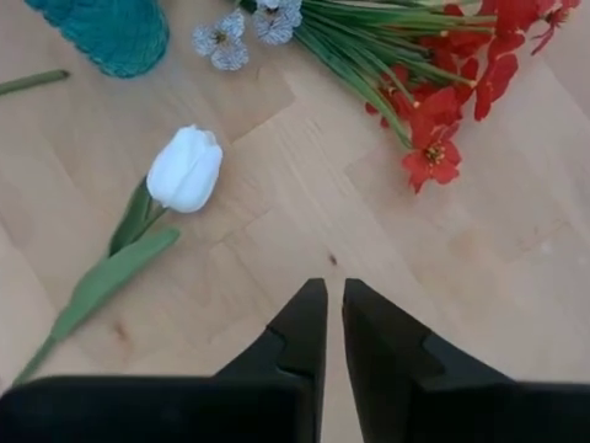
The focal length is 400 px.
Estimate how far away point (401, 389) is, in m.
0.06
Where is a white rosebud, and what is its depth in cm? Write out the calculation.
Position in the image: (187, 165)
Opposite edges: (169, 207), (203, 130)
Span in pixels = sqrt((203 - 169)^2 + (207 - 130)^2) = 84 px
Physical span ≈ 4.4 cm
Distance = focal length * physical span / span in pixels = 400 * 4.4 / 84 = 21.0 cm
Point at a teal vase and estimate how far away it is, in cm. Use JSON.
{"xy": [116, 30], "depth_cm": 19.9}
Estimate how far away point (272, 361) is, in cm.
6.1
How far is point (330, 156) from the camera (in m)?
0.24
